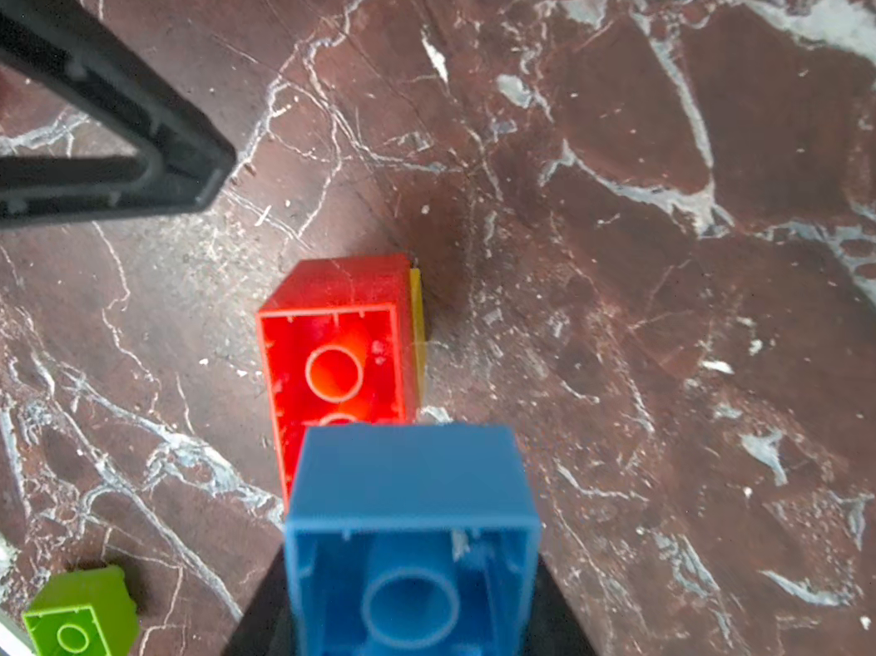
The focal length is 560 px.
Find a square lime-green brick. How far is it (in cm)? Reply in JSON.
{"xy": [82, 625], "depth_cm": 22.9}
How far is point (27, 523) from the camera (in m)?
0.244
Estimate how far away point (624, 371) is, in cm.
20.7
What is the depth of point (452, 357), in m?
0.211
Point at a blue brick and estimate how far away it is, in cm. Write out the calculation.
Location: (410, 521)
Edge pixels: (289, 588), (532, 588)
Size in pixels = 532 - 289 = 243 px
Real size ~ 3.1 cm
Distance from the camera = focal length * real size / size in pixels = 560 * 3.1 / 243 = 7.1 cm
